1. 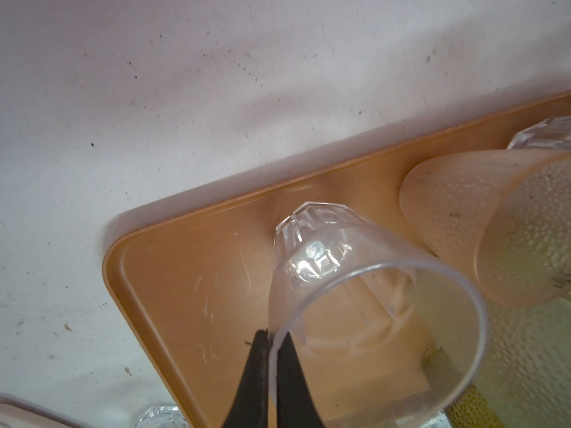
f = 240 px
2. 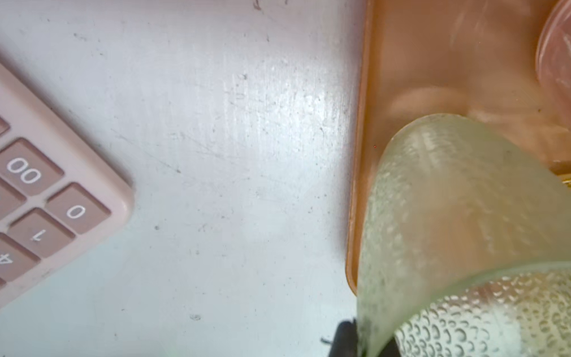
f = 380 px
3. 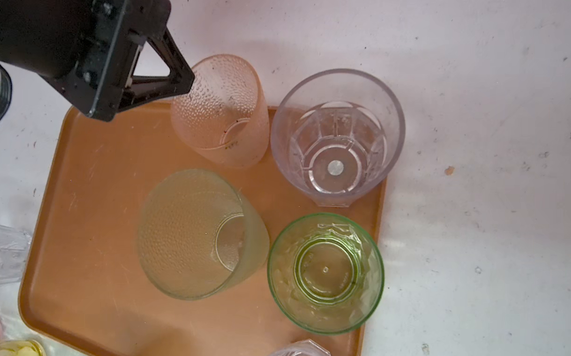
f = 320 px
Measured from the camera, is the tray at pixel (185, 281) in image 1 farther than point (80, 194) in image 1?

yes

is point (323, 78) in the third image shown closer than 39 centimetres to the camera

yes

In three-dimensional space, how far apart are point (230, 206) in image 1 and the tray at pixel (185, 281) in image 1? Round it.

Straight line: 7 centimetres.

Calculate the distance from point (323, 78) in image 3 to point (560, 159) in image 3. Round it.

Around 19 centimetres.

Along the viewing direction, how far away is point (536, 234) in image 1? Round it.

15 centimetres from the camera.

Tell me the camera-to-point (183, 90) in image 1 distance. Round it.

About 14 centimetres from the camera.

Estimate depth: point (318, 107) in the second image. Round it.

15 centimetres or so.

